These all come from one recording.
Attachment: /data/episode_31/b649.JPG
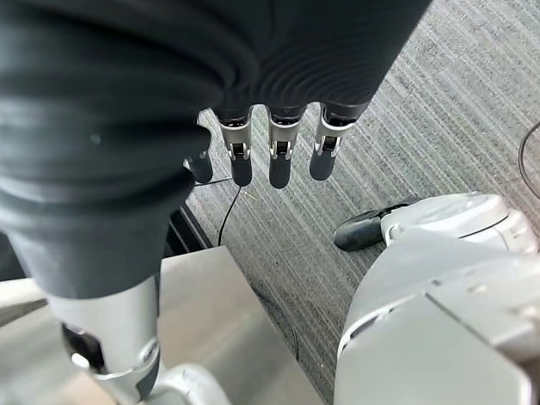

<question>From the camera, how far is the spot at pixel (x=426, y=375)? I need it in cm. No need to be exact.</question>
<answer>10cm</answer>
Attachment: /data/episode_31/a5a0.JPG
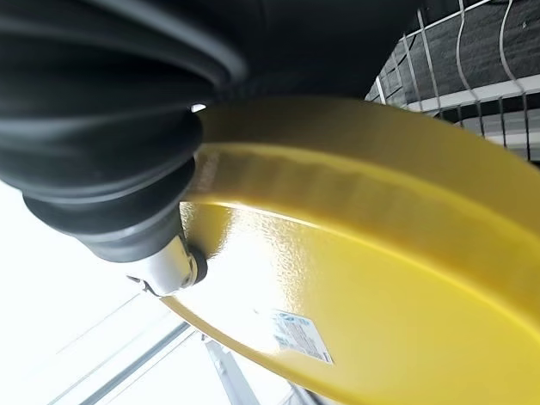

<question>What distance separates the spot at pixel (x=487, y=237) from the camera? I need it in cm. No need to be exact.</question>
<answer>6cm</answer>
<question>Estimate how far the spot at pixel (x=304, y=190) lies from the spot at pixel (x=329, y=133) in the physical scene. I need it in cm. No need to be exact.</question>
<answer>2cm</answer>
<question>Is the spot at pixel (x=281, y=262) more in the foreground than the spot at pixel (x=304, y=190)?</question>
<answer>no</answer>
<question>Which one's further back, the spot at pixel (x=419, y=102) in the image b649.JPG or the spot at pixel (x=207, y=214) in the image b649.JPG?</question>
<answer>the spot at pixel (x=207, y=214) in the image b649.JPG</answer>
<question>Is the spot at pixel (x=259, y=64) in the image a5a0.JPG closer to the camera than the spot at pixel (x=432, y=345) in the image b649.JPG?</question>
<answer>yes</answer>
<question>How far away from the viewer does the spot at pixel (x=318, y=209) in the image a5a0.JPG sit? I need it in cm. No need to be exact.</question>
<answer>7cm</answer>
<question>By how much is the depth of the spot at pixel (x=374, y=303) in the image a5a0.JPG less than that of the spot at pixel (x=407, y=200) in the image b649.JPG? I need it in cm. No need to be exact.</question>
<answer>46cm</answer>
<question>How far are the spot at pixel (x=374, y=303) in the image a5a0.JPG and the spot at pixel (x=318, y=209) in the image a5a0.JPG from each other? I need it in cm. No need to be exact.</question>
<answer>9cm</answer>
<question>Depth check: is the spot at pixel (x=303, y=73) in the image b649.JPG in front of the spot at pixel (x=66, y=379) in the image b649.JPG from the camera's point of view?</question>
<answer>yes</answer>
